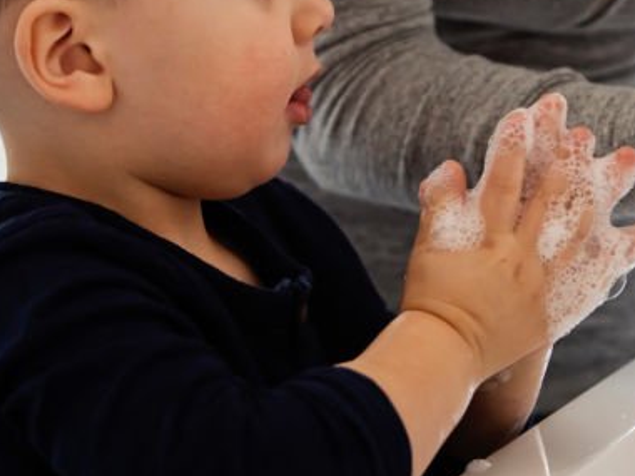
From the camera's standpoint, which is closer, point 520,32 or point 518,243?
point 518,243

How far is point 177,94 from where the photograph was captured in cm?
72

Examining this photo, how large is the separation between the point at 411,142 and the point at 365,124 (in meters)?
0.03

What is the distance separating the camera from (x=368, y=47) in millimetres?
923

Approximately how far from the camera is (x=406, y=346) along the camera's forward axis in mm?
704

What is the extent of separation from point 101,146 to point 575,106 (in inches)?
10.6

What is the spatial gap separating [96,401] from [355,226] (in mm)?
467

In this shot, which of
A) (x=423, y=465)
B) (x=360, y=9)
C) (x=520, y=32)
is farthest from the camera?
(x=520, y=32)

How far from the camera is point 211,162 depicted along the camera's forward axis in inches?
29.0

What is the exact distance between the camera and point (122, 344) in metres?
0.64

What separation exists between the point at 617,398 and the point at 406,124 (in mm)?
180

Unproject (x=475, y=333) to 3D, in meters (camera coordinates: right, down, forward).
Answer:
(0.06, 0.04, 0.73)

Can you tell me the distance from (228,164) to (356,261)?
0.16m

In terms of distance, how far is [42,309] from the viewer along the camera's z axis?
0.65 metres

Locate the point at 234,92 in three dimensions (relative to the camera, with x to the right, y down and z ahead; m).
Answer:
(-0.03, -0.06, 0.72)

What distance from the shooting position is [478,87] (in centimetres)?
90

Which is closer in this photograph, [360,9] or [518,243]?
[518,243]

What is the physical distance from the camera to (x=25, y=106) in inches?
28.5

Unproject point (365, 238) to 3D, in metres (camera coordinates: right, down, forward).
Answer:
(0.03, 0.00, 1.08)

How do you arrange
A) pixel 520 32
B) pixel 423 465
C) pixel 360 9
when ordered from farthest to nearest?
pixel 520 32, pixel 360 9, pixel 423 465

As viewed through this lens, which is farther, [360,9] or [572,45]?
[572,45]

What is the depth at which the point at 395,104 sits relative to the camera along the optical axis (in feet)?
2.97

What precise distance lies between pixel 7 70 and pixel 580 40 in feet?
1.59
